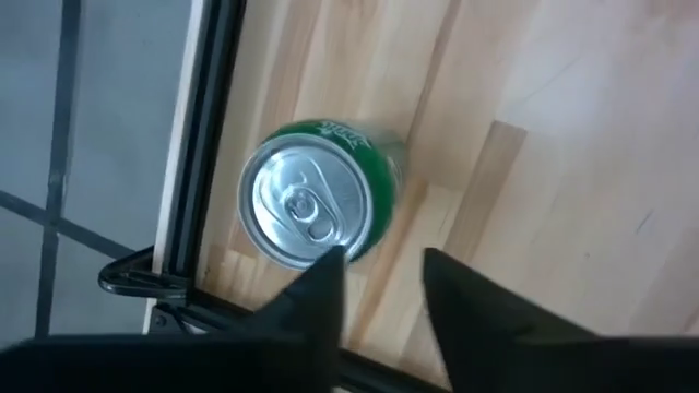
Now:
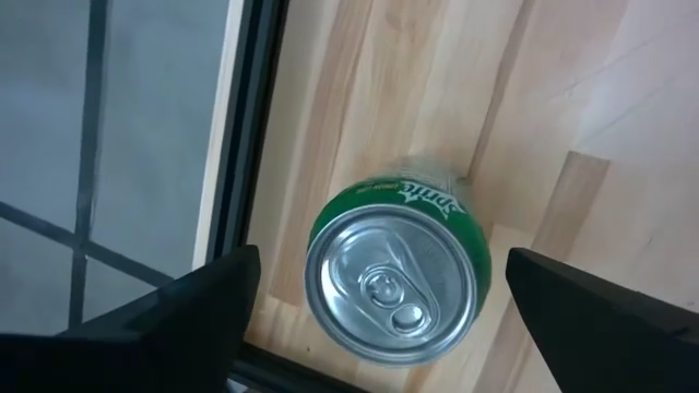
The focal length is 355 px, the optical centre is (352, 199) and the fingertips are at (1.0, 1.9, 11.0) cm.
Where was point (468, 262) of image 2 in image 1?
[367, 184]
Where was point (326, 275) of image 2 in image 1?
[256, 193]
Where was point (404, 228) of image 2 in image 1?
[320, 156]
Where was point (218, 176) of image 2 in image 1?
[185, 122]
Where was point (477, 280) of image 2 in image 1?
[374, 200]
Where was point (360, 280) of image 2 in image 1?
[282, 196]
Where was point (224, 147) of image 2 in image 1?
[190, 99]
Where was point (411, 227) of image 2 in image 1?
[326, 156]
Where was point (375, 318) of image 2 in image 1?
[293, 229]
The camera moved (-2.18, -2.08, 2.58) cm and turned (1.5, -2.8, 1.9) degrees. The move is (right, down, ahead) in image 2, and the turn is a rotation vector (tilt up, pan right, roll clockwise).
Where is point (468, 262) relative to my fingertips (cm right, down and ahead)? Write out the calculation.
Match in image 1: (367, 184)
Lens distortion: small
With the camera's turn undone = (367, 184) rotated by (-1.5, 2.8, -1.9) degrees = (384, 192)
Shift in x = 384 - 468 = -84 px
Pixels from centre = 384 - 352 = 32 px
Depth = (focal length · move right - pixels from centre · move ahead) / shift = (355 · (-2.18) - 32 · 2.58) / (-84) = (-773.9 - 82.56) / (-84) = -856.46 / (-84) = 10.2 cm
Right of the camera = (x - centre x) · depth / focal length = (468 - 352) · 10.2 / 355 = 3.3 cm
Down from the camera = (y - centre y) · depth / focal length = (262 - 199) · 10.2 / 355 = 1.8 cm
From the fingertips = (right, down, depth) - fingertips = (3.3, 1.8, 10.2) - (1.0, 1.9, 11.0) = (2.3, -0.1, -0.8) cm
Between the fingers? maybe
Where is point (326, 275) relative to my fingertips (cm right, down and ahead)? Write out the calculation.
Match in image 1: (256, 193)
Lens distortion: small
With the camera's turn undone = (256, 193) rotated by (-1.5, 2.8, -1.9) degrees = (274, 205)
Shift in y = 205 - 275 = -70 px
Pixels from centre = 205 - 199 = 6 px
Depth = (focal length · move down - pixels from centre · move ahead) / shift = (355 · (-2.08) - 6 · 2.58) / (-70) = (-738.4 - 15.48) / (-70) = -753.88 / (-70) = 10.8 cm
Right of the camera = (x - centre x) · depth / focal length = (326 - 352) · 10.8 / 355 = -0.8 cm
Down from the camera = (y - centre y) · depth / focal length = (275 - 199) · 10.8 / 355 = 2.3 cm
From the fingertips = (right, down, depth) - fingertips = (-0.8, 2.3, 10.8) - (1.0, 1.9, 11.0) = (-1.8, 0.4, -0.2) cm
Between the fingers? yes
